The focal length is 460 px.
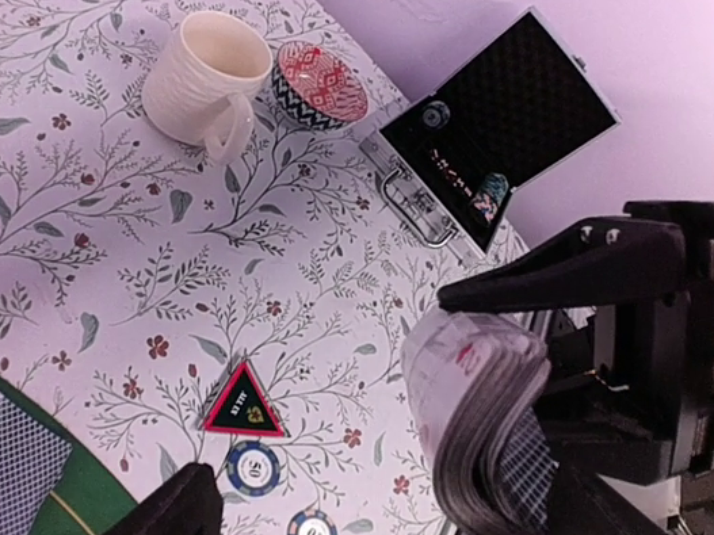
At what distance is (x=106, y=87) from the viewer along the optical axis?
349 mm

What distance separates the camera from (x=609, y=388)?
0.164m

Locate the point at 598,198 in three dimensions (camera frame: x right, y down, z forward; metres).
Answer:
(0.380, -0.109, 0.655)

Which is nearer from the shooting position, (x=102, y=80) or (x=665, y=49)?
(x=102, y=80)

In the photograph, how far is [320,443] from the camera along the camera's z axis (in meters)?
0.337

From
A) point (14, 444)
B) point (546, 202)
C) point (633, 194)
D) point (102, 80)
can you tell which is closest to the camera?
point (14, 444)

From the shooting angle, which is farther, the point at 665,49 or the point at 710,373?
the point at 665,49

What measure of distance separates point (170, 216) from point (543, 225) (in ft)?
1.975

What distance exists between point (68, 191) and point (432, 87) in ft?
1.903

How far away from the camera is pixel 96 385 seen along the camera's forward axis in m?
0.255

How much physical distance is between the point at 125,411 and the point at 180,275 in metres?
0.110

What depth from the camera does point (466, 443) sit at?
0.283 ft

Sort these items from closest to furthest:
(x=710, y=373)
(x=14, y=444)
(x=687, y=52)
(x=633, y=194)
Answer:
(x=710, y=373)
(x=14, y=444)
(x=687, y=52)
(x=633, y=194)

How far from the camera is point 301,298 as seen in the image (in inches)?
15.35

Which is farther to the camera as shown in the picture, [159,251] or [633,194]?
[633,194]

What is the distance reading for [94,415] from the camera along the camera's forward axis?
0.246 meters

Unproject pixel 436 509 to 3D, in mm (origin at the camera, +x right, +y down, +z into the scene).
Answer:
(69, 217, 370)

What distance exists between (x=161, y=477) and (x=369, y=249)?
29.6cm

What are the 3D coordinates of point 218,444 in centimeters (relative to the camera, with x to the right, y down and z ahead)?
(-9.5, 12.0, 28.9)

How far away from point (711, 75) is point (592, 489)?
67.1 cm

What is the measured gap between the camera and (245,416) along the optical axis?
307mm

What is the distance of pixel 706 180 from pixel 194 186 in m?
0.684

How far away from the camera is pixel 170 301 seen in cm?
31.4
